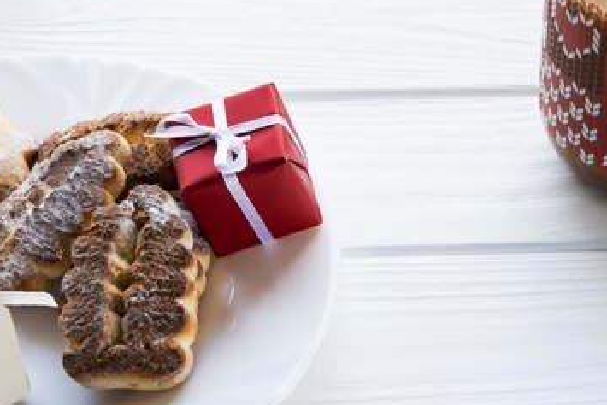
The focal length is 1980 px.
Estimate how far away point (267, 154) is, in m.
0.62
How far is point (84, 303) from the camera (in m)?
0.60
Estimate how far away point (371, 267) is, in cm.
64.9
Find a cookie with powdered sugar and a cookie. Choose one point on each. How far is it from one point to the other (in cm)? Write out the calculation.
Cookie with powdered sugar: pixel (47, 214), depth ≈ 62.7 cm
Cookie: pixel (134, 294), depth ≈ 59.8 cm
Gap in the image plane ≈ 4.0 cm
Depth gap = 62.7 - 59.8 = 2.9 cm
Distance = √(gap in the image plane² + depth gap²) = √(4.0² + 2.9²) = 4.9 cm
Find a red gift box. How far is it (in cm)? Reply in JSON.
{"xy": [243, 170], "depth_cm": 62.3}
